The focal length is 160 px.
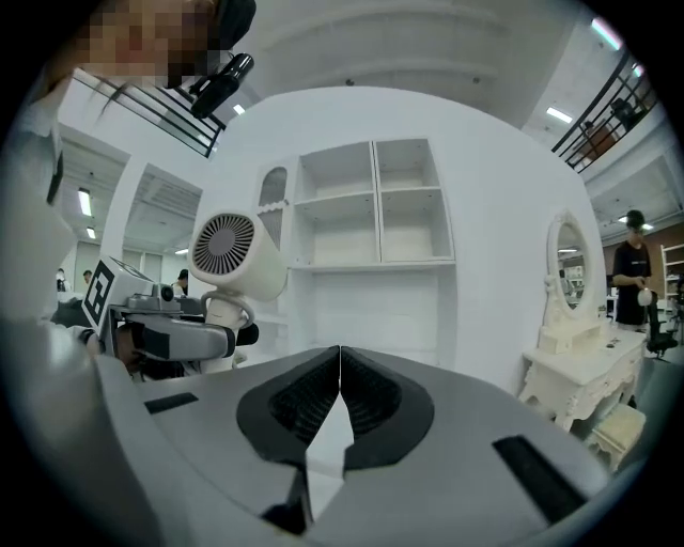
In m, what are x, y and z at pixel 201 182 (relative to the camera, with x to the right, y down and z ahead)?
(-1.789, -1.124, 1.509)

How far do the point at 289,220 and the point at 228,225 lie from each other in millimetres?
662

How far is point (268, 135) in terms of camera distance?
1262mm

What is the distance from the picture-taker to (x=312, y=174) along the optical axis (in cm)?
93.2

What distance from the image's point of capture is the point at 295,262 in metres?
0.759

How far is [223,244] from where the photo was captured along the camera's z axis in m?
0.120

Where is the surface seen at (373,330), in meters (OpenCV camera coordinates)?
(0.170, 0.325, 0.825)

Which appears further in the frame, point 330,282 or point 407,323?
point 330,282

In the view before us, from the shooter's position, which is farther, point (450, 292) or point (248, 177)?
point (248, 177)

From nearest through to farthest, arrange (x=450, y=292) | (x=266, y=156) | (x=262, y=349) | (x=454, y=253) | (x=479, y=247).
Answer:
(x=454, y=253), (x=450, y=292), (x=479, y=247), (x=262, y=349), (x=266, y=156)

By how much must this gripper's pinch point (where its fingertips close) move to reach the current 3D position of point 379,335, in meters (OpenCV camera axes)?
(0.210, 0.299, 0.706)

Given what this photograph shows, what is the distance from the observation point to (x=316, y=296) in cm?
93.7

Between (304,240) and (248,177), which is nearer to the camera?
(304,240)

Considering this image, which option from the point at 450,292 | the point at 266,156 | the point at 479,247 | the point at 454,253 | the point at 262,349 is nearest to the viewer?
the point at 454,253

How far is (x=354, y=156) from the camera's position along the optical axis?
0.785 m

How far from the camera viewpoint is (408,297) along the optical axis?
0.795 metres

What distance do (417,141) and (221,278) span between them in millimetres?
954

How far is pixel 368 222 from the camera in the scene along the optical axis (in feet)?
2.914

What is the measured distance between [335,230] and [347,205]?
0.666 ft

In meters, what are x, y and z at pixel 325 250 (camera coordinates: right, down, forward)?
(-0.098, -0.117, 0.946)

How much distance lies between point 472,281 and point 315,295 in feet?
2.833

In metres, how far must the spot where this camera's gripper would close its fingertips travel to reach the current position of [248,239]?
0.107

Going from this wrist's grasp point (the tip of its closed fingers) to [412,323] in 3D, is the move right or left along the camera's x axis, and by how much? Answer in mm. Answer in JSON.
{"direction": "right", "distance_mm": 370}

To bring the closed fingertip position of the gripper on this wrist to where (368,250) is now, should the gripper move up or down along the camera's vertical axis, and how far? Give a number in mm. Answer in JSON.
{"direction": "up", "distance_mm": 162}

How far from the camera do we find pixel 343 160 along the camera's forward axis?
0.823 meters

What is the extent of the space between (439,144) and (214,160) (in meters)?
2.563

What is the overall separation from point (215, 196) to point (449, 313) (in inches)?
88.18
